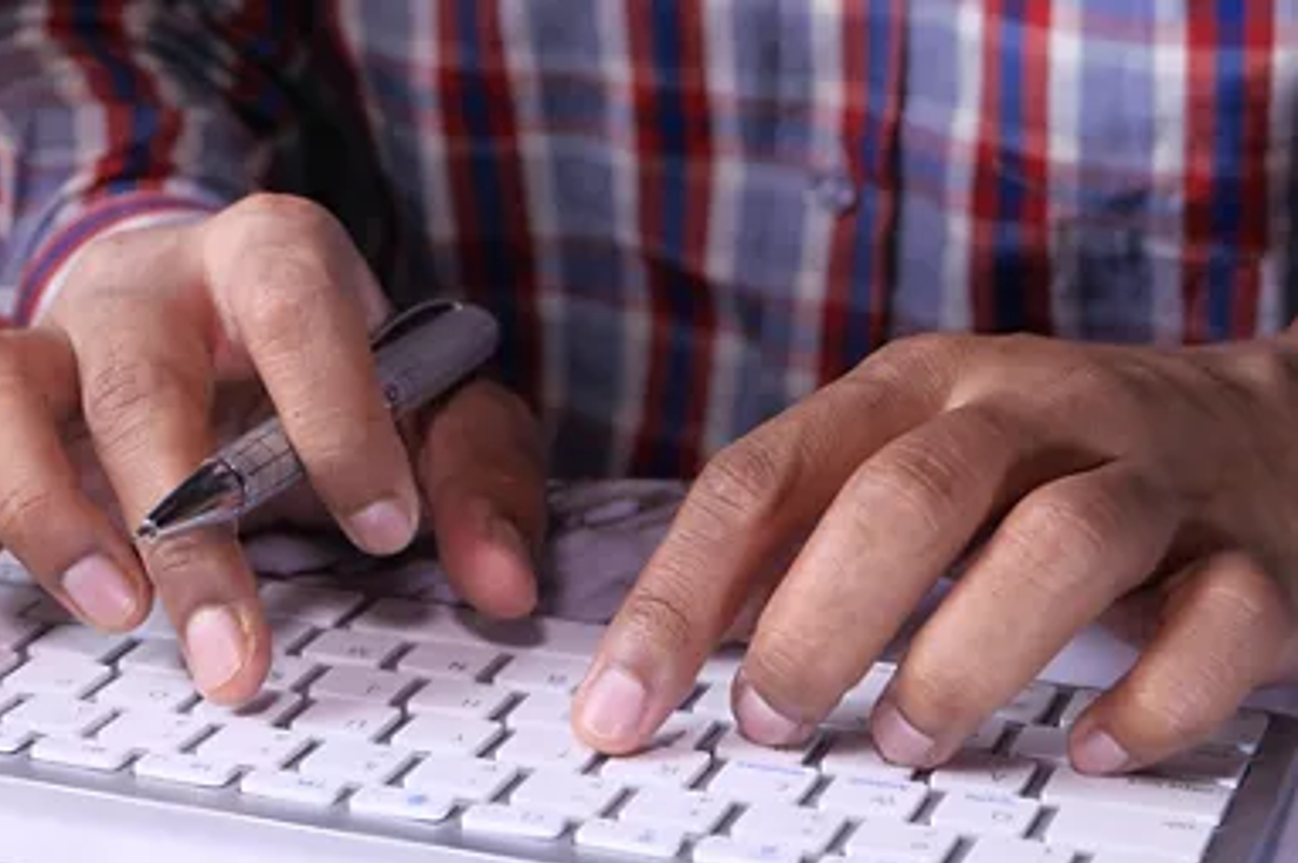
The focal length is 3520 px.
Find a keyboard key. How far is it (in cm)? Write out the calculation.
Position in the image: (1139, 793)
Opposite edges: (1044, 786), (1231, 800)
Apparent span = √((1231 - 1044)² + (800 - 786)²) = 188 px
Actual span ≈ 3.8 cm
Distance = focal length × actual span / apparent span = 3520 × 3.8 / 188 = 71.1 cm
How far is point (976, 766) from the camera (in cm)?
73.8
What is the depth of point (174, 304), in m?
0.885
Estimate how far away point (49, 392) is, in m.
0.872
